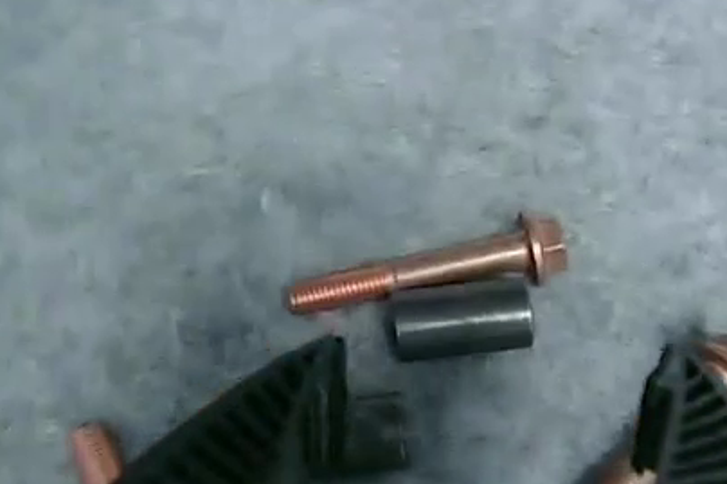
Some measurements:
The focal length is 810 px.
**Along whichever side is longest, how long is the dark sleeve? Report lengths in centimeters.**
3.5cm

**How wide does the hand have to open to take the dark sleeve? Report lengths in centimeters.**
1.6cm

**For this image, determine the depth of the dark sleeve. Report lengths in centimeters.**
19.3cm

